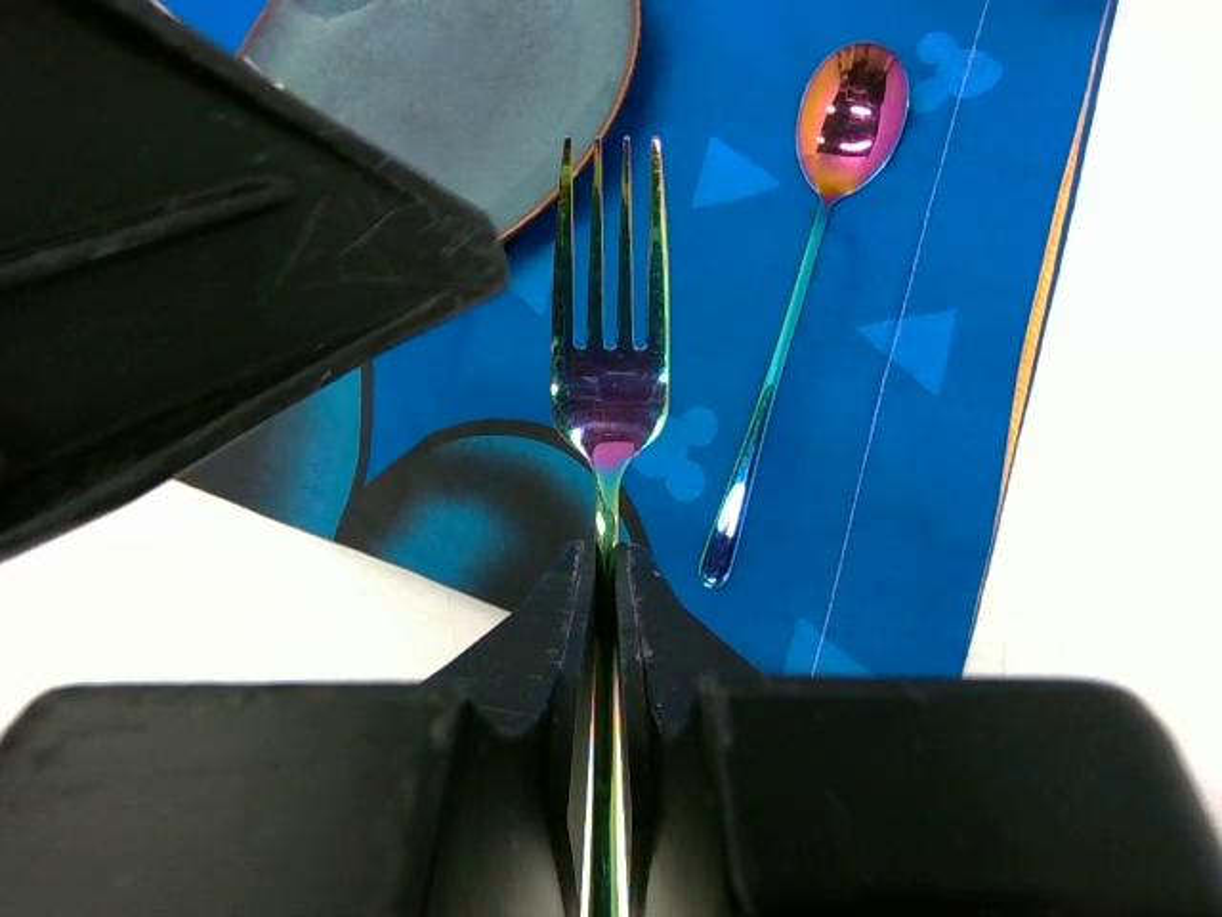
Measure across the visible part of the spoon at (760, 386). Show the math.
True size ≈ 20.2 cm
Edge pixels: (699, 573), (875, 44)
Size in the image = √((875 − 699)² + (573 − 44)²) = 558 px
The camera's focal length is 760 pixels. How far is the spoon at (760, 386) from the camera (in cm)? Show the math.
Depth = focal length × true size / size in the image = 760 × 20.2 / 558 = 27.5 cm
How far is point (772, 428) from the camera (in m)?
0.271
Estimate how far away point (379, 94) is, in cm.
36.5
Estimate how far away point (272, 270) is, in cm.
9.4
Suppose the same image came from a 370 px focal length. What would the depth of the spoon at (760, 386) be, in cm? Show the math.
Depth = focal length × true size / size in the image = 370 × 20.2 / 558 = 13.4 cm
